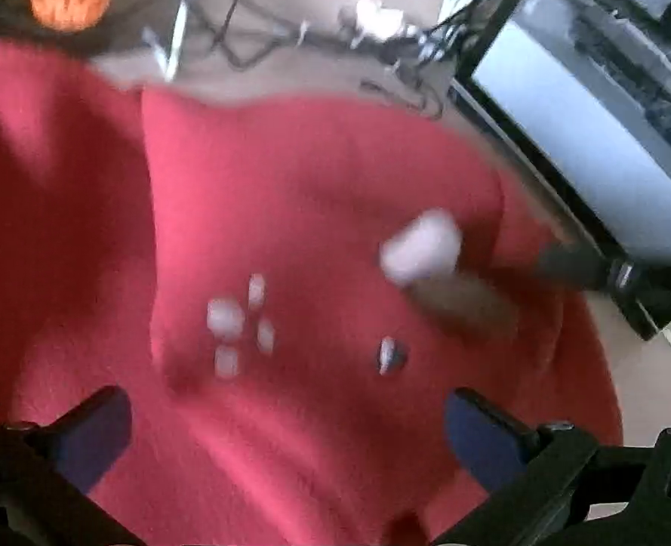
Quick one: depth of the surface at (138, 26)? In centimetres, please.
39.8 centimeters
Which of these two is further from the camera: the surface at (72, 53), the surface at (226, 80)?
The surface at (226, 80)
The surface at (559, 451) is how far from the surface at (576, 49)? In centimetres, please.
57.2 centimeters
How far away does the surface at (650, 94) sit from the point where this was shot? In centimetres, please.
49.8 centimeters
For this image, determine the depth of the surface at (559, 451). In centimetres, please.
9.0 centimeters
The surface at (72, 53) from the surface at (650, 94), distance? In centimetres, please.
53.4 centimeters
